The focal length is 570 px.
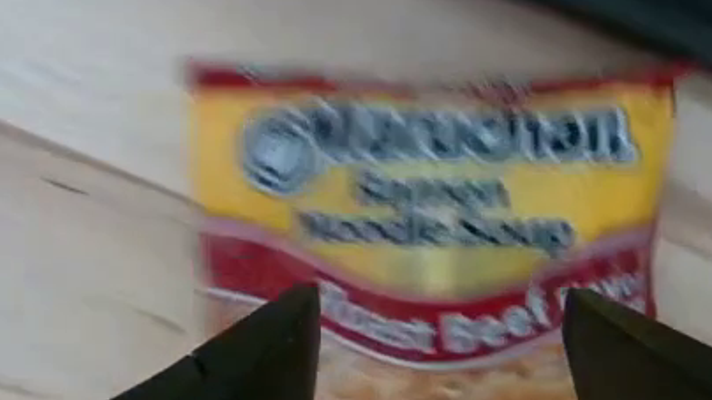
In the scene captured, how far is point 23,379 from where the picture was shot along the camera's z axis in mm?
215

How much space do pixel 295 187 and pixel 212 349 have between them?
0.078m

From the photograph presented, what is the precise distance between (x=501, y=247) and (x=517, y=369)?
0.031m

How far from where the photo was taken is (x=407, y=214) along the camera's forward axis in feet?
0.471

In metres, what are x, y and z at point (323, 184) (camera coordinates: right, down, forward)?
(-0.008, -0.004, 0.149)

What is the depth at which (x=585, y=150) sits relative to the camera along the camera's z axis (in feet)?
0.449

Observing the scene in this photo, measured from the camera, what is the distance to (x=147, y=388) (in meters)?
0.067

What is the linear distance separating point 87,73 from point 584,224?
0.526 ft

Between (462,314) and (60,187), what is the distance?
5.65 inches

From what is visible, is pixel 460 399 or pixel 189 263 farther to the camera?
pixel 189 263

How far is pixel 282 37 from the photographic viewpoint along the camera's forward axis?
7.13 inches

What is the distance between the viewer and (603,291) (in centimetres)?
13.8

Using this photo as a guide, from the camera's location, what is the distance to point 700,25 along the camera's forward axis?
15.2 cm

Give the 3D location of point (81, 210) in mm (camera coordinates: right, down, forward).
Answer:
(-93, 4, 201)

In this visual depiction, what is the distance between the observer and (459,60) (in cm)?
17.5

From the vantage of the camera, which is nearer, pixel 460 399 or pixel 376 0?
pixel 460 399

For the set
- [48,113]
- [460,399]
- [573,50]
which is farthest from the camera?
[48,113]

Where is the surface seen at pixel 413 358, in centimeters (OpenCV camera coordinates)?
(1.5, 4.1, 14.6)

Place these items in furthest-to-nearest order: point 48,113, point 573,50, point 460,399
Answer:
point 48,113 > point 573,50 > point 460,399

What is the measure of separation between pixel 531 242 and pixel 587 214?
15 millimetres

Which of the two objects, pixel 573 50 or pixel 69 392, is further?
pixel 69 392

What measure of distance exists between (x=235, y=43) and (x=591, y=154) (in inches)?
4.43

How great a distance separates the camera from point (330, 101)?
0.494 feet
